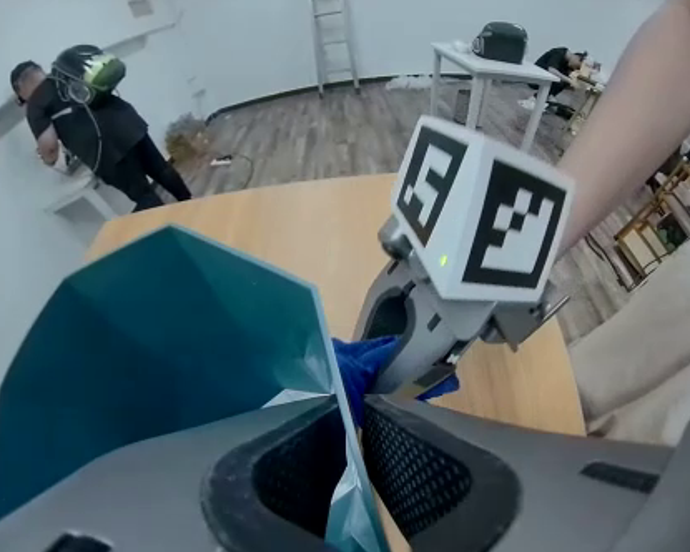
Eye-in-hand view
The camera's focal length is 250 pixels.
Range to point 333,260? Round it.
0.5 m.
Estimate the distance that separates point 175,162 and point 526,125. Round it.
4.1 m.
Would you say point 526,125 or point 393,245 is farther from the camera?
Point 526,125.
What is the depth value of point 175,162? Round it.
2.6 m.
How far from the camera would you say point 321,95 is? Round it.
3.0 m.
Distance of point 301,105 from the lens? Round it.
2.9 m.
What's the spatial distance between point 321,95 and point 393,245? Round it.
3.8 m.
